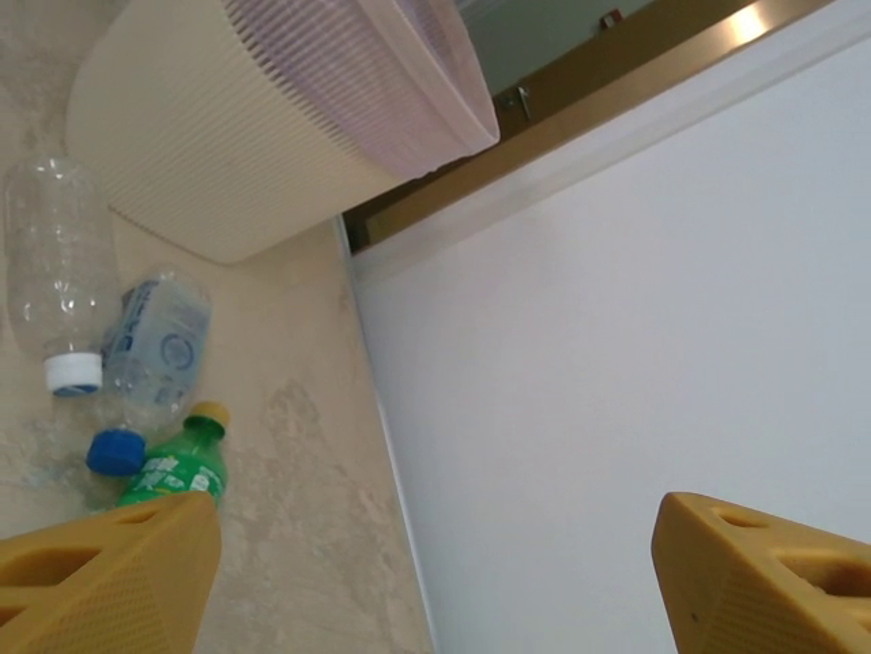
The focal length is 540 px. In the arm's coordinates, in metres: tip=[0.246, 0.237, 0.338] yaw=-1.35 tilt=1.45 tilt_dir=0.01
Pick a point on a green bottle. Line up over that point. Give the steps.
Green bottle: pixel (177, 470)
Spot straight below the gripper: left of the image
Offset right in the image ~ 0.095 m
Offset up in the image ~ 0.154 m
Image right, in the arm's axes = (cos(yaw), sin(yaw)) = (cos(-1.35), sin(-1.35)) = (0.219, -0.976)
Image up, in the arm's axes = (-sin(yaw), cos(yaw)) = (0.976, 0.219)
Move = offset right * image right + offset up * image up = 0.095 * (0.219, -0.976) + 0.154 * (0.976, 0.219) = (0.171, -0.059) m
New position = tip + move = (0.246, 0.237) + (0.171, -0.059) = (0.417, 0.178) m
Distance to move = sqrt(0.171**2 + (-0.059)**2) = 0.181 m
Already lined up (within 0.02 m)? 0.181 >= 0.02, so no
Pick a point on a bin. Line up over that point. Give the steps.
Bin: pixel (272, 123)
Spot straight below the gripper: left of the image
Offset right in the image ~ -0.016 m (as if seen from straight overhead; perspective puts the point's pixel right of the landing spot)
Offset up in the image ~ 0.340 m
Image right, in the arm's axes = (cos(yaw), sin(yaw)) = (cos(-1.35), sin(-1.35)) = (0.219, -0.976)
Image up, in the arm's axes = (-sin(yaw), cos(yaw)) = (0.976, 0.219)
Move = offset right * image right + offset up * image up = -0.016 * (0.219, -0.976) + 0.340 * (0.976, 0.219) = (0.328, 0.090) m
New position = tip + move = (0.246, 0.237) + (0.328, 0.090) = (0.574, 0.327) m
Distance to move = sqrt(0.328**2 + 0.090**2) = 0.340 m
Already lined up (within 0.02 m)? 0.340 >= 0.02, so no
